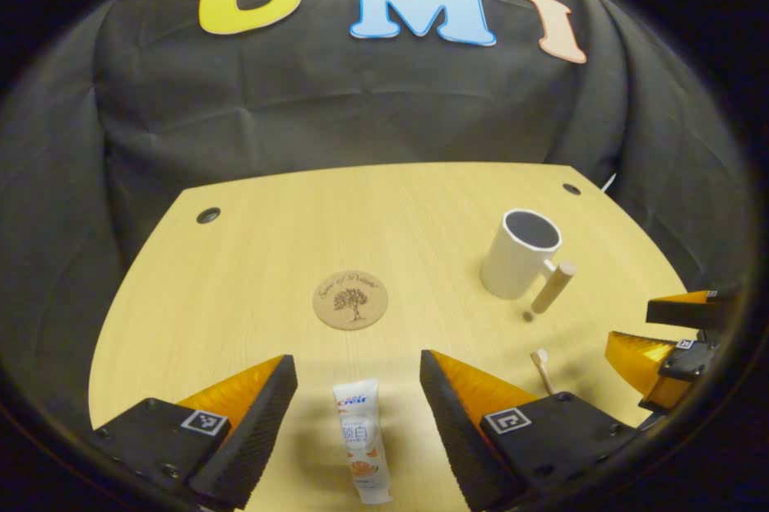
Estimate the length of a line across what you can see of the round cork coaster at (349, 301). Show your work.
True size ≈ 9.8 cm
Edges: (313, 300), (386, 300)
Size in pixels = 386 − 313 = 73 px
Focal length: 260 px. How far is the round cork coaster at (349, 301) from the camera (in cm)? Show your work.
Depth = focal length × true size ÷ size in pixels = 260 × 9.8 ÷ 73 = 34.9 cm
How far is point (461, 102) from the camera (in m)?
0.630
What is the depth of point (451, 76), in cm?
57.6
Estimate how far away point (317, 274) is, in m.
0.383
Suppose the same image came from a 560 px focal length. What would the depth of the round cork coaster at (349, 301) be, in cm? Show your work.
Depth = focal length × true size ÷ size in pixels = 560 × 9.8 ÷ 73 = 75.2 cm
